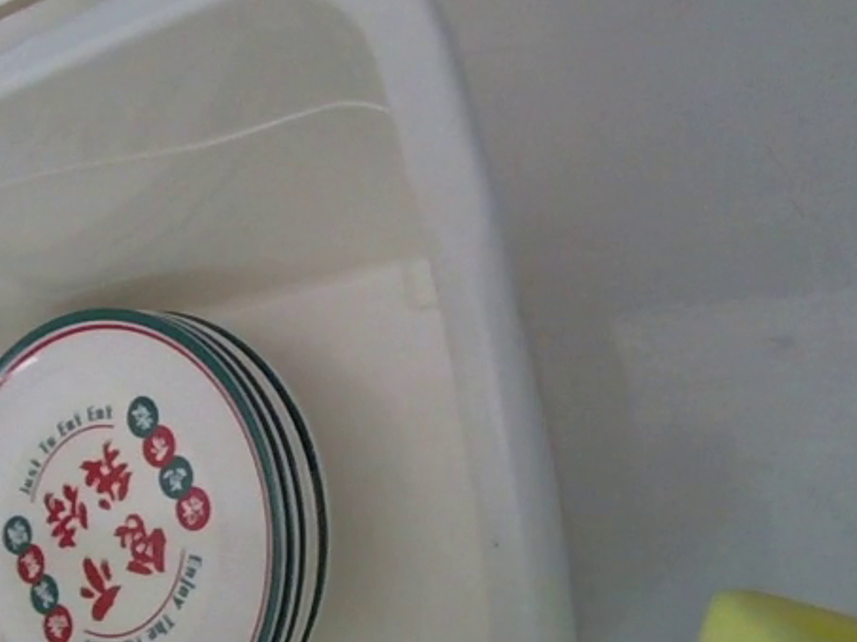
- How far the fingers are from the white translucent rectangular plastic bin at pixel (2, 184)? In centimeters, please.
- approximately 18.6cm
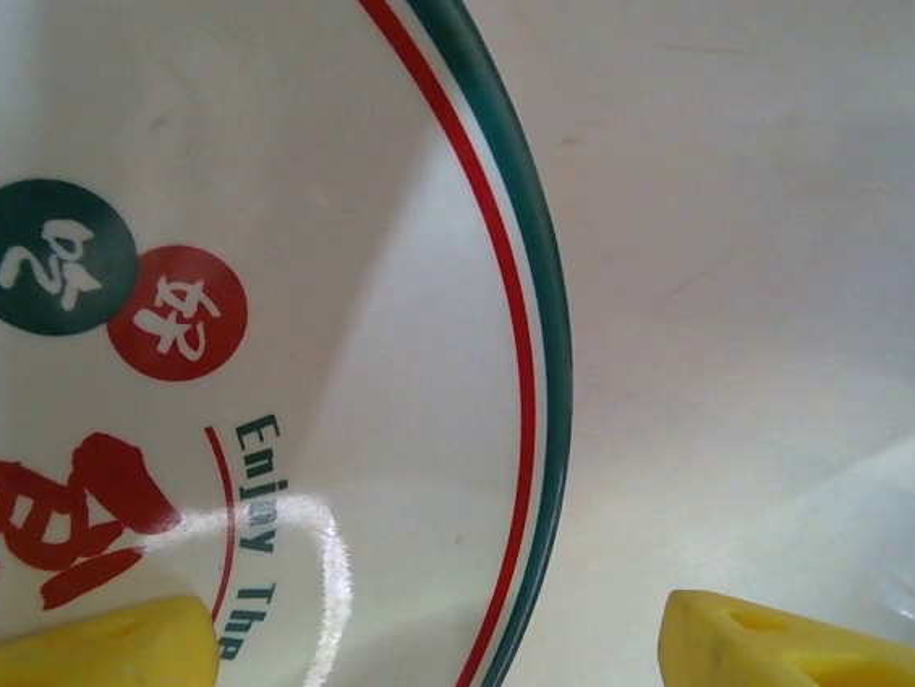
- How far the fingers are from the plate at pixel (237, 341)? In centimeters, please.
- approximately 4.9cm
